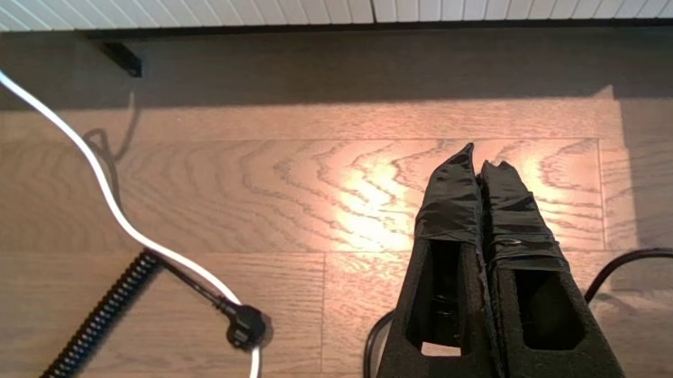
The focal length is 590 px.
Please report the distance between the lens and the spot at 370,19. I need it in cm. around 56.5 centimeters
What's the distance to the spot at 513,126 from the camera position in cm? around 65.6 centimeters
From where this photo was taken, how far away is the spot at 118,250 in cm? around 68.0 centimeters
